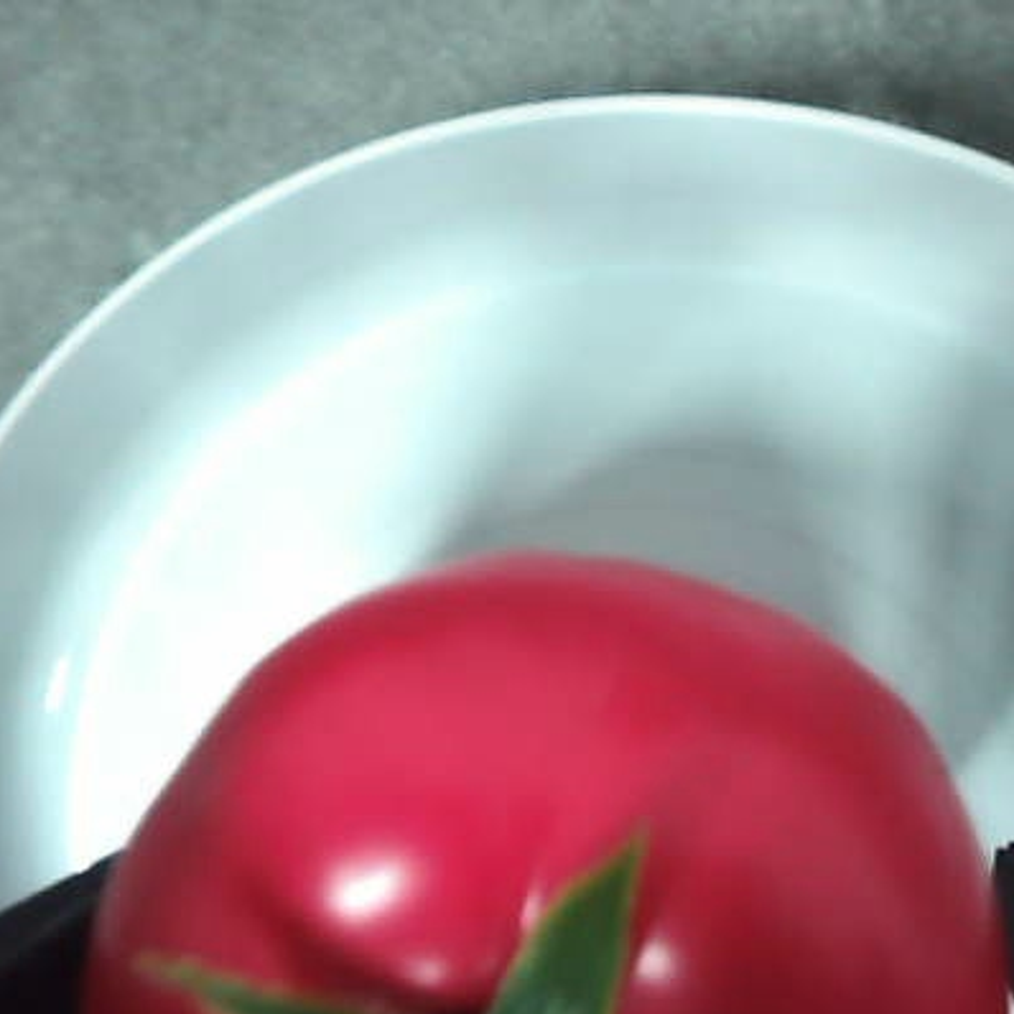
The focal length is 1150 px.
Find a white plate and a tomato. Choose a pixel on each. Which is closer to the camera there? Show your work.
White plate: pixel (821, 363), depth ≈ 12.9 cm
Tomato: pixel (500, 727), depth ≈ 7.8 cm
Depths: 7.8 < 12.9
Closer to the camera: tomato
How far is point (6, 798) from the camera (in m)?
0.15
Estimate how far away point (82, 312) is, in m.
0.15
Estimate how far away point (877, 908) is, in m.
0.08
